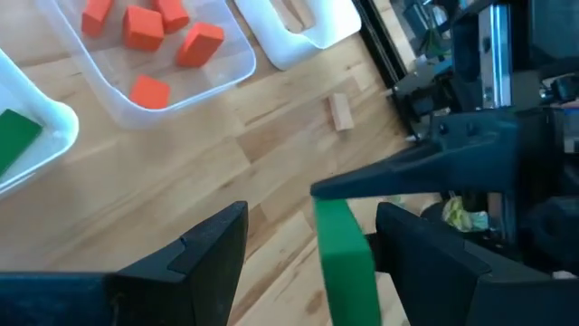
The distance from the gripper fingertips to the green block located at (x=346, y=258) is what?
27 mm
